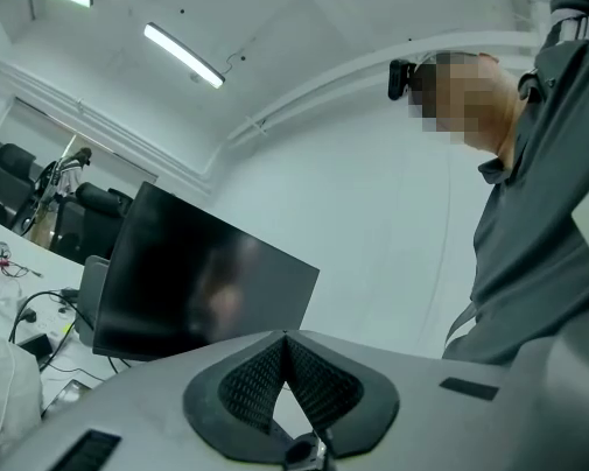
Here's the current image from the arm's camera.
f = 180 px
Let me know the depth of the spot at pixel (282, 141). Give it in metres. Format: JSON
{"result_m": 2.19}
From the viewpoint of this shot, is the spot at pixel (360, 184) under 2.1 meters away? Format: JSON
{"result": true}
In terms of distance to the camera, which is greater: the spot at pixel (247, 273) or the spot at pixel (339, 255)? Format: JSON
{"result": "spot at pixel (339, 255)"}
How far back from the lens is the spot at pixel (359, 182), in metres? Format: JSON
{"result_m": 1.22}
